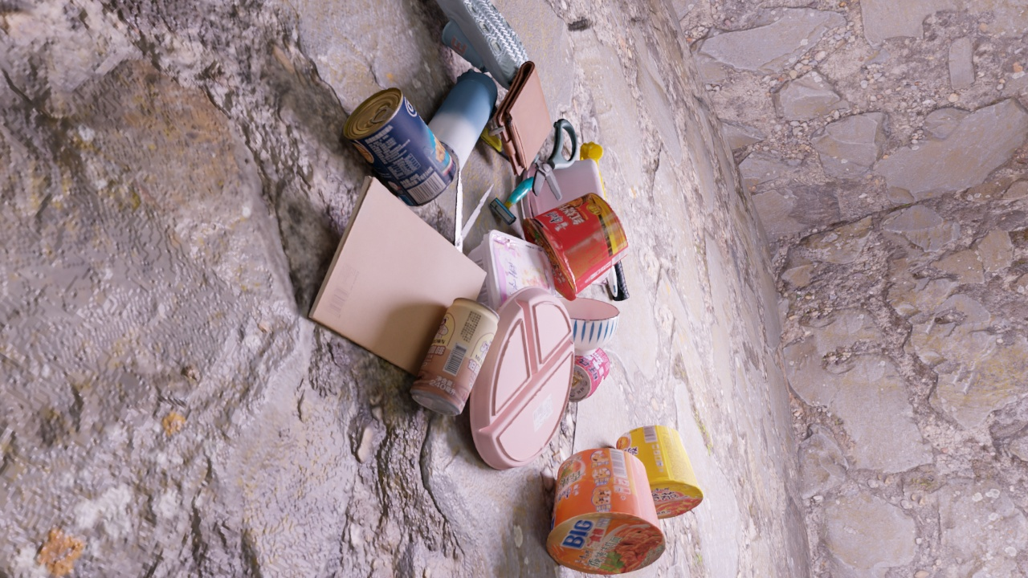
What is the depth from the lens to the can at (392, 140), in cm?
80.3
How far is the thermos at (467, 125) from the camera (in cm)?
94.7
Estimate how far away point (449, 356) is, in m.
0.753
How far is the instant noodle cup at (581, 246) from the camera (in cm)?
107.1
